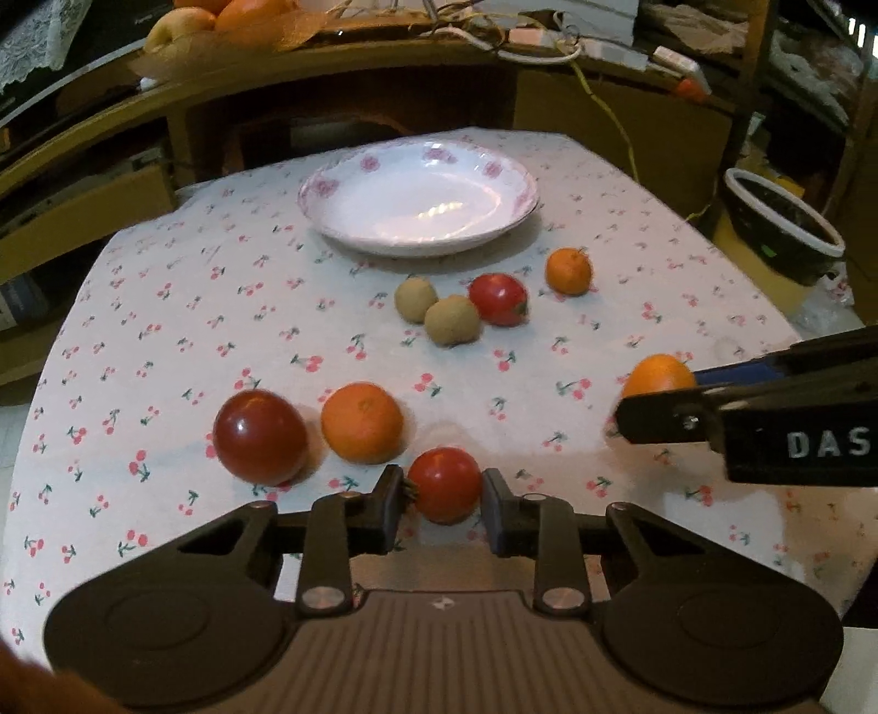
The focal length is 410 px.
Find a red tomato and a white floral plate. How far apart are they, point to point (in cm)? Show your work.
Red tomato: at (446, 477), depth: about 14.2 cm
White floral plate: at (404, 196), depth: about 32.1 cm
Gap in the image plane: about 19.2 cm
Depth gap = 32.1 - 14.2 = 17.9 cm
Distance = sqrt(gap in the image plane^2 + depth gap^2) = sqrt(19.2^2 + 17.9^2) = 26.2 cm
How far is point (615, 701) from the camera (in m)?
0.036
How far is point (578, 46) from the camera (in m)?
0.398
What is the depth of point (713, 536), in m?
0.154
